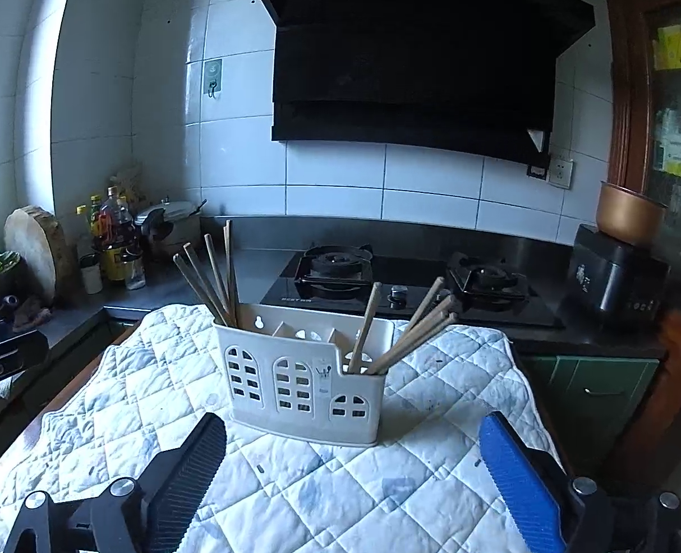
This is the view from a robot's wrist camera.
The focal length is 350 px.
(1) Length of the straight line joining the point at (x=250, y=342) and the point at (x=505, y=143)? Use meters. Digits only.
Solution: 1.003
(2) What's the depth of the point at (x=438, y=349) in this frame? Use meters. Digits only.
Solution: 0.581
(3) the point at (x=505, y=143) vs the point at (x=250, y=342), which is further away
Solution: point at (x=505, y=143)
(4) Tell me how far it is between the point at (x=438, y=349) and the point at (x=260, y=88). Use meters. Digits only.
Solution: 1.007
